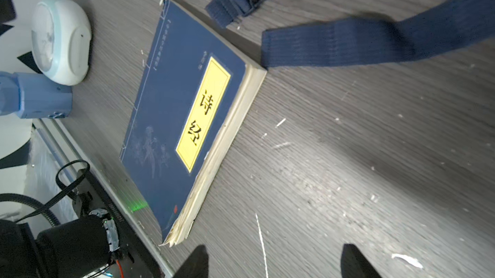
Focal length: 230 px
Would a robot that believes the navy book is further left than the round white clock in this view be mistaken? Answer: yes
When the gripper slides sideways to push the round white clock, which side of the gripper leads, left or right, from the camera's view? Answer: left
